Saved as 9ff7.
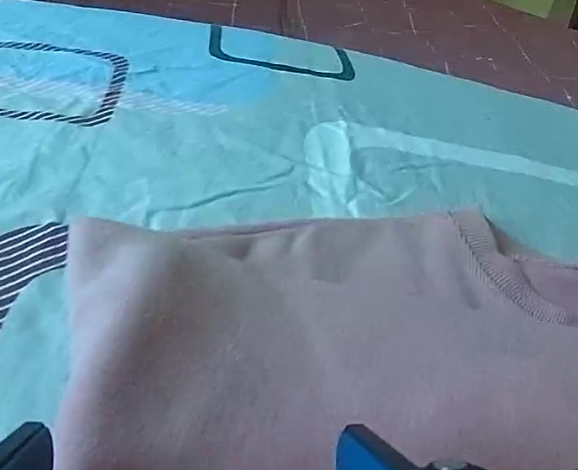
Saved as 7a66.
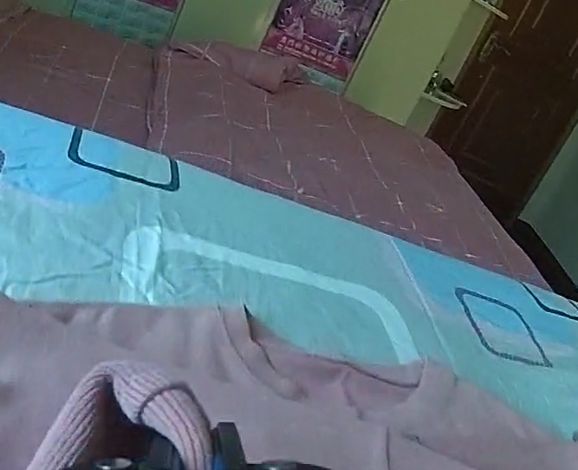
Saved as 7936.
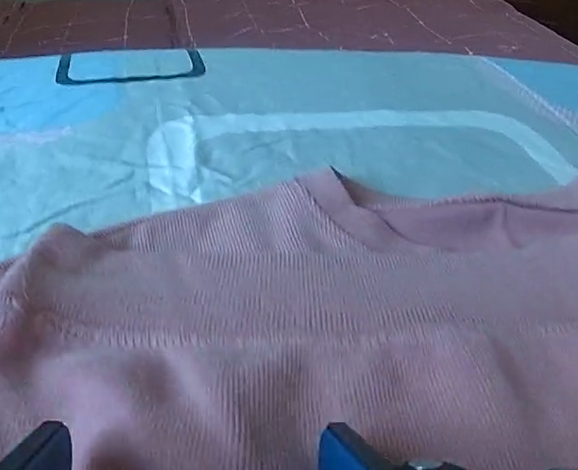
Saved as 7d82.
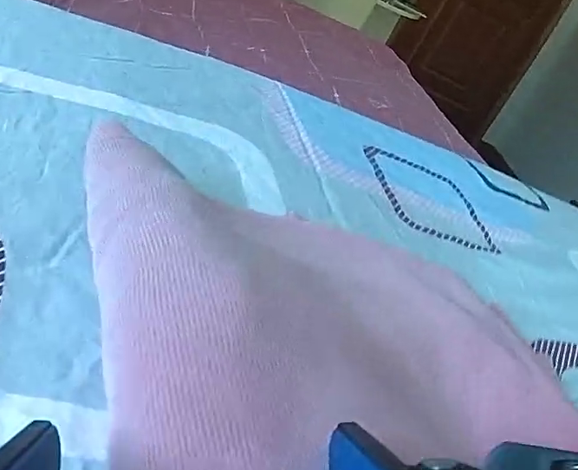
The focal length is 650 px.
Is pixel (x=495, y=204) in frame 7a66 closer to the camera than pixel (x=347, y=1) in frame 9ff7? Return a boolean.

false

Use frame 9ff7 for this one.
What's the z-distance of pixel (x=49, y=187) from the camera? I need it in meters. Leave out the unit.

0.280

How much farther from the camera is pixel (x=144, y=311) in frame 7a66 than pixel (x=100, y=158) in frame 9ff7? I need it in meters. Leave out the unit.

0.104

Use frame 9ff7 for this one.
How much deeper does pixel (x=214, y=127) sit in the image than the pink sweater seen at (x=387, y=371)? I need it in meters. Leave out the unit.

0.128

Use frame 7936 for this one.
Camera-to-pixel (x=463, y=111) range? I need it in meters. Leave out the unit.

0.427

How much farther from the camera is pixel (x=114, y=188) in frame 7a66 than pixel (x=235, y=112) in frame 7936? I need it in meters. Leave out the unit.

0.146

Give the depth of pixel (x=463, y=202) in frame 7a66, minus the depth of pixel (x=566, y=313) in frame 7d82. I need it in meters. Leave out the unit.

1.254

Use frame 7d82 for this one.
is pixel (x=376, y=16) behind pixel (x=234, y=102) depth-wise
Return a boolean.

true

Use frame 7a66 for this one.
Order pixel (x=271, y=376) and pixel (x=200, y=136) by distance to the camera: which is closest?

pixel (x=271, y=376)

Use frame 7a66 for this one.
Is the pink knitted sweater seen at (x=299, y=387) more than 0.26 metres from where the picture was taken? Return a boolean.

true

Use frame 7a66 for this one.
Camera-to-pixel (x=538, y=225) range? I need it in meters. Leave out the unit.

3.752

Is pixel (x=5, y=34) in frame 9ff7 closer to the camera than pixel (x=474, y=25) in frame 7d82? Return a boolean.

true

